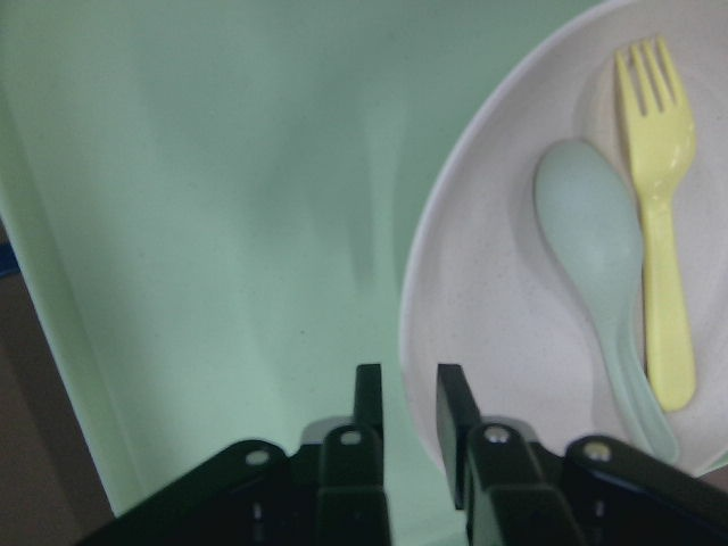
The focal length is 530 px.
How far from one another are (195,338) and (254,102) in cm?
7.9

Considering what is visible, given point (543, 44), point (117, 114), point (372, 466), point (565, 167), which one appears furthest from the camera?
point (565, 167)

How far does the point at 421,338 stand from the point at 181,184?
0.100m

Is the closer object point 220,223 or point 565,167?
point 220,223

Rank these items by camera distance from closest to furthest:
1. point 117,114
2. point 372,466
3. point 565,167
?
point 372,466 < point 117,114 < point 565,167

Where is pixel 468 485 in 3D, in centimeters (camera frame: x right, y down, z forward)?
(2.0, 4.6, 11.5)

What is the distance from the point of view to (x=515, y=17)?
0.573 ft

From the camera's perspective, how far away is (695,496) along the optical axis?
0.093 m

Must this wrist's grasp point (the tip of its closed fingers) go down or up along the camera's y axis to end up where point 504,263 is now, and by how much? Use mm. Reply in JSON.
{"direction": "up", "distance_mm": 42}

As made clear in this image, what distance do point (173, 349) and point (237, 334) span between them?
21mm

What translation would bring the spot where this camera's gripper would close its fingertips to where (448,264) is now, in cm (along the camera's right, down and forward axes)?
(1.7, -4.1, 3.9)

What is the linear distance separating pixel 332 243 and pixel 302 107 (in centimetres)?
4.6

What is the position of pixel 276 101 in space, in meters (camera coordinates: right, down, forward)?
(-0.029, -0.051, 0.161)

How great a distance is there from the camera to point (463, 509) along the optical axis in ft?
0.401

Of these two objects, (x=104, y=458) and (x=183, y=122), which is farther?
(x=104, y=458)

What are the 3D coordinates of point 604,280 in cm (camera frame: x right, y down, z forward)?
(9.2, 0.4, 21.2)

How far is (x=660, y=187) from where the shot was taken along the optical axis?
7.98 inches

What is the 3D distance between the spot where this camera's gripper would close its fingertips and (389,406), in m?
0.057

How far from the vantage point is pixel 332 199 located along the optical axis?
0.177 metres

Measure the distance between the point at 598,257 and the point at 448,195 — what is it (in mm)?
68

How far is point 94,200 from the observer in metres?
0.156

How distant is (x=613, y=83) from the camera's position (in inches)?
7.57

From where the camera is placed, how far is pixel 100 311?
0.166 meters

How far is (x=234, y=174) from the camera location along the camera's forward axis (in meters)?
0.165

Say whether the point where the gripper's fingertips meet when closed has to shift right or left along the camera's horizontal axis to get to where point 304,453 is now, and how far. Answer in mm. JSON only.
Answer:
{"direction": "left", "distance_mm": 27}

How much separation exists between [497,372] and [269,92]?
0.142 meters
